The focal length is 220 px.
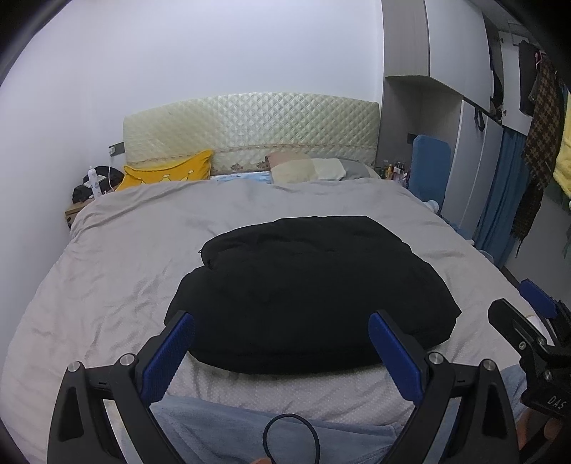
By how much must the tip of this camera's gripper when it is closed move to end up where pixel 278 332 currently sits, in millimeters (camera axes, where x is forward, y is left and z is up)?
(148, 5, -77)

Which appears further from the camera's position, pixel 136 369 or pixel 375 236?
pixel 375 236

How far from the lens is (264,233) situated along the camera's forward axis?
45.8 centimetres

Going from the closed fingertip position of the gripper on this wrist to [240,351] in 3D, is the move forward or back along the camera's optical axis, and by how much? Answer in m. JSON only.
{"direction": "forward", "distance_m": 0.141}

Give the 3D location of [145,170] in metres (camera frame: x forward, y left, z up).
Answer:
(1.091, 0.847, 0.485)

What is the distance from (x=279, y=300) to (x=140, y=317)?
1.150 feet

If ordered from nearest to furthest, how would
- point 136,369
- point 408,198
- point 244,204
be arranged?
point 136,369 → point 244,204 → point 408,198

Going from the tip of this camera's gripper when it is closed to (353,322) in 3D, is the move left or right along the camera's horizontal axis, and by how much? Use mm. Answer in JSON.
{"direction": "right", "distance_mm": 101}

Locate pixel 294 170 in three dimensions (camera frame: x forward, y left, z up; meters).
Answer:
(1.122, -0.061, 0.423)

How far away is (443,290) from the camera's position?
338 millimetres

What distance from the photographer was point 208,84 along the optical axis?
40.43 inches

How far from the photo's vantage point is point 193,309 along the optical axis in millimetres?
294

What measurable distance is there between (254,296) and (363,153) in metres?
1.43

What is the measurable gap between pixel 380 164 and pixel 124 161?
1913 mm

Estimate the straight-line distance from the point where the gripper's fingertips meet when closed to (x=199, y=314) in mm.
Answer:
207

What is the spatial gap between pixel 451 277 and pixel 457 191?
3.740ft

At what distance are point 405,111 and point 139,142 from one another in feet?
6.18

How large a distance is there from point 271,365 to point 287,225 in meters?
0.29

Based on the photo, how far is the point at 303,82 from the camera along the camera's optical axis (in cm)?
111.2

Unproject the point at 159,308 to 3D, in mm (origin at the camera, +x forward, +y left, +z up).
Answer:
(441, 287, -138)

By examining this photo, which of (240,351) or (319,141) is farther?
(319,141)

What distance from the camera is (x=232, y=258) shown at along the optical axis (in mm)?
393

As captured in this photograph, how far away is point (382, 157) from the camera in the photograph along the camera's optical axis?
4.689ft

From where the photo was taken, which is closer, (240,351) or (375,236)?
(240,351)

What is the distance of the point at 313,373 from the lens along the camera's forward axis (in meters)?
0.33

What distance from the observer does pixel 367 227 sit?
468mm

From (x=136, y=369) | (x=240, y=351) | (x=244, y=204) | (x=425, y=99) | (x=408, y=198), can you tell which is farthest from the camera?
(x=425, y=99)
